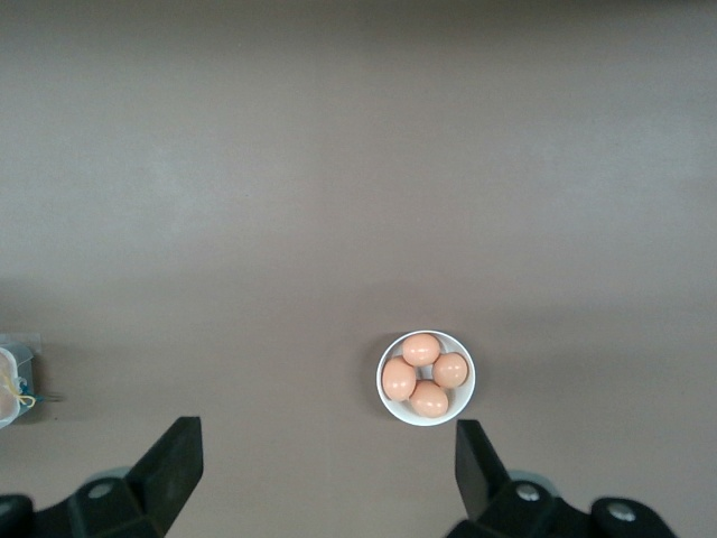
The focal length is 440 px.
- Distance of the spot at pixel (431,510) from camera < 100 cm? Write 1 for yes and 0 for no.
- 1
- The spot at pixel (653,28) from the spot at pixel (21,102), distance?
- about 79.3 cm
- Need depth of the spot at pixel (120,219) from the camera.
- about 55.4 cm
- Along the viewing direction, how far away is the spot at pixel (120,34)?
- about 53.3 cm
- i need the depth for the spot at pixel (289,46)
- about 53.4 cm
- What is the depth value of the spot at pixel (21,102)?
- about 54.1 cm
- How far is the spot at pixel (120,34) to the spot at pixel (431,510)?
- about 73.9 cm
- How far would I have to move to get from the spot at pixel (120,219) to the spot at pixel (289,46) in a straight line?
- about 30.6 cm
